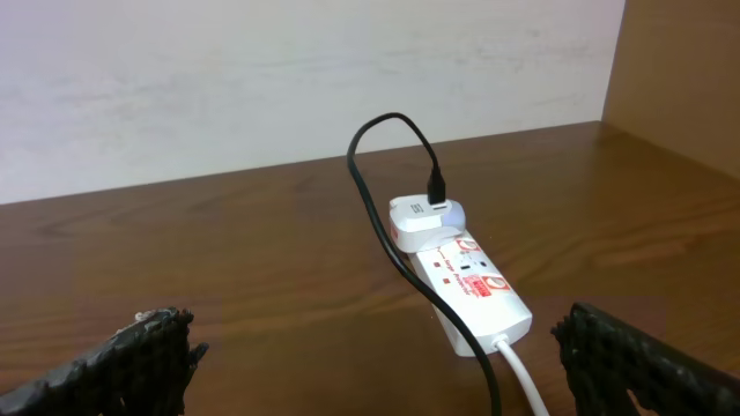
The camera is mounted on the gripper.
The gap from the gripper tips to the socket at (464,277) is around 9.4 in.
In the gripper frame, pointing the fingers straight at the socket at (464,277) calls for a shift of 3.2 in right and 4.5 in down.
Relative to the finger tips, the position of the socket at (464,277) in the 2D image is higher.
